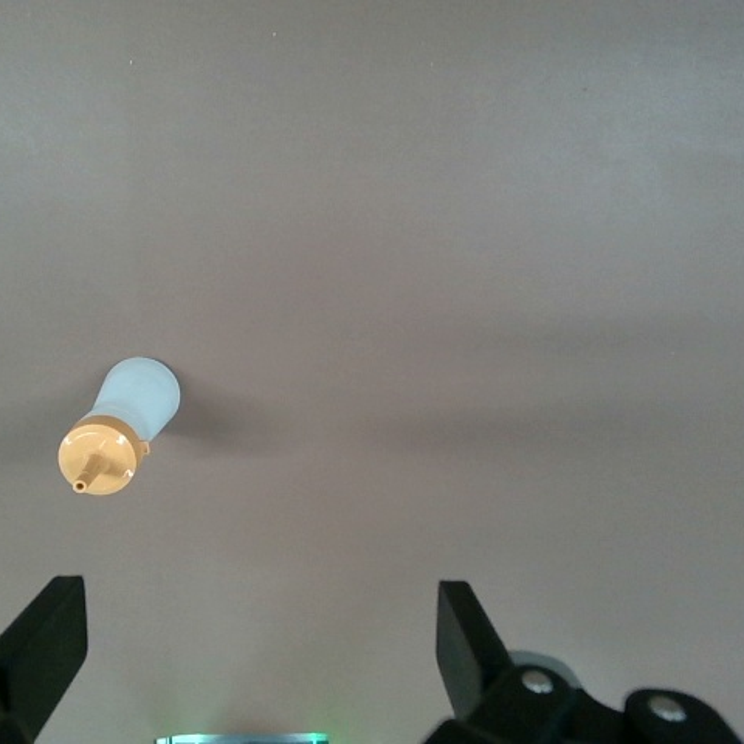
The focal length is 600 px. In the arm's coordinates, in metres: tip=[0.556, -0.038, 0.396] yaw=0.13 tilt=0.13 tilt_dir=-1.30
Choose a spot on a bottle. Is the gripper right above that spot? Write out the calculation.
Bottle: at (107, 445)
Where the gripper would land: (281, 334)
Offset right in the picture ≈ -0.118 m
Offset up in the picture ≈ -0.045 m
Picture right, in the arm's axes = (cos(yaw), sin(yaw)) = (cos(0.13), sin(0.13)) = (0.992, 0.130)
Picture up, in the arm's axes = (-sin(yaw), cos(yaw)) = (-0.130, 0.992)
Move = offset right · picture right + offset up · picture up = -0.118 · (0.992, 0.130) + (-0.045) · (-0.130, 0.992) = (-0.111, -0.060) m
New position = tip + move = (0.556, -0.038) + (-0.111, -0.060) = (0.445, -0.098) m
Distance to move = √((-0.111)² + (-0.060)²) = 0.126 m
Lined up (within 0.02 m)? 0.126 ≥ 0.02, so no
